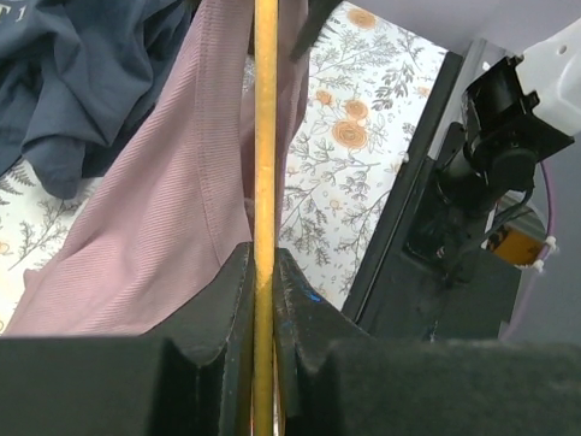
<question>The point at 4,95 is how far from the camera?</question>
<answer>386 mm</answer>
<question>i need the depth for the point at 268,277</question>
<answer>120 mm</answer>
<question>i need the depth for the point at 553,420</question>
<answer>31 mm</answer>
<question>Camera distance of the point at 443,43?</question>
<answer>681 mm</answer>
